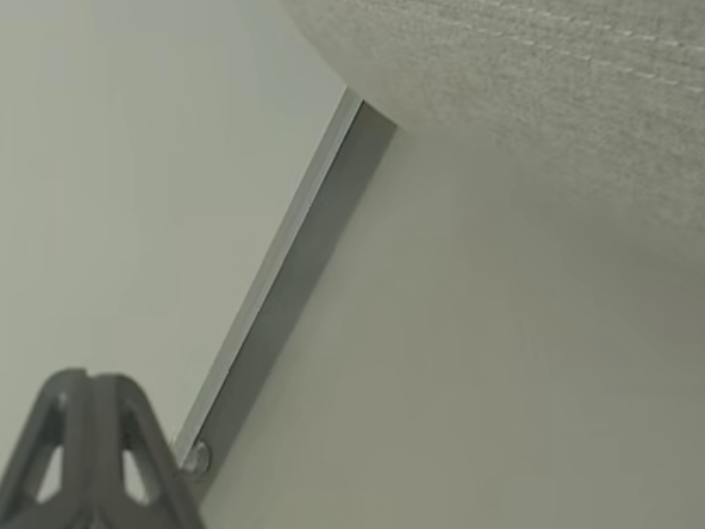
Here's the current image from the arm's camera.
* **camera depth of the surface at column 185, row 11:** 69.8 centimeters
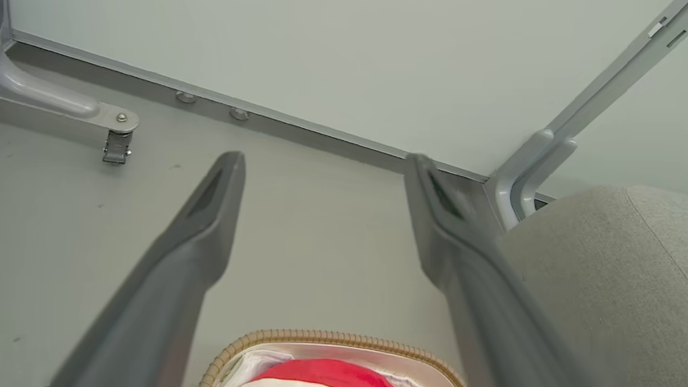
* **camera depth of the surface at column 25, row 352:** 44.3 centimeters
